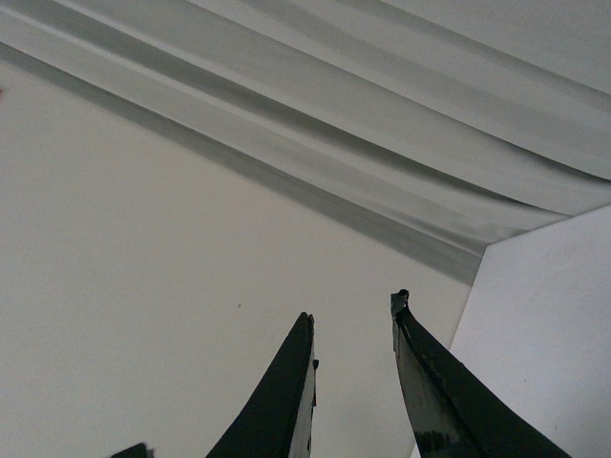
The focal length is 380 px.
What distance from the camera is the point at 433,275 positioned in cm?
76.6

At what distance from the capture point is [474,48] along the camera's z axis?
318 mm

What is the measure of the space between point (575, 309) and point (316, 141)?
16.07 inches

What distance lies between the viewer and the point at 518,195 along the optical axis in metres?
0.52

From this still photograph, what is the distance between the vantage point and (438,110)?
401 mm

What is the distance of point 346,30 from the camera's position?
34.7cm

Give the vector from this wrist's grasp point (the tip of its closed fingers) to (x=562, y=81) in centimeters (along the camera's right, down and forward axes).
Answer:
(21.2, -15.3, 22.1)

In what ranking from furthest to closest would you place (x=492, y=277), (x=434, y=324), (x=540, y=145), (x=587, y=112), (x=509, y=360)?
(x=434, y=324), (x=492, y=277), (x=509, y=360), (x=540, y=145), (x=587, y=112)

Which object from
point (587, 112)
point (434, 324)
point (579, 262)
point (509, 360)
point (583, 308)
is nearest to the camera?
point (587, 112)

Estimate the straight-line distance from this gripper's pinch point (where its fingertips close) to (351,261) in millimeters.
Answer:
664

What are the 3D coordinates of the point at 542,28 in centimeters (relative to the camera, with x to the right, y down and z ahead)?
(17.3, -15.0, 27.4)

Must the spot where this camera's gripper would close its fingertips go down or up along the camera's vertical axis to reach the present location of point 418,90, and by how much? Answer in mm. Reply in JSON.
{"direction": "up", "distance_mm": 168}

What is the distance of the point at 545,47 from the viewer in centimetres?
28.7

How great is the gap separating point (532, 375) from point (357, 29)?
1.551 feet

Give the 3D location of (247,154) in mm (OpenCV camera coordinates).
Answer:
(-115, -157, 751)

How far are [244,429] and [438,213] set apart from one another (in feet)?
2.21

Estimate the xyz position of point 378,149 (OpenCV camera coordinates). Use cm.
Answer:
(10.1, -11.8, 53.0)

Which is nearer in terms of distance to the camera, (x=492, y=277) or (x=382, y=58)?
(x=382, y=58)

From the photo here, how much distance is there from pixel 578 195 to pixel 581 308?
0.468ft

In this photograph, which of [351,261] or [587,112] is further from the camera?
[351,261]

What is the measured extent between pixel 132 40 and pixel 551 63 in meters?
0.50

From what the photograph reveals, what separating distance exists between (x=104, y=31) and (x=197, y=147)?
275 millimetres

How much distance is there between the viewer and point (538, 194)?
0.50 m

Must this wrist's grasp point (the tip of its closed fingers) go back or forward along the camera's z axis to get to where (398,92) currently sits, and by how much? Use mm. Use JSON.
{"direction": "forward", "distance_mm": 295}

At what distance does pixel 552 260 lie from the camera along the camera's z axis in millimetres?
548

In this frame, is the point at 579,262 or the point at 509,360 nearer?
the point at 579,262

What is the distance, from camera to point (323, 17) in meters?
0.34
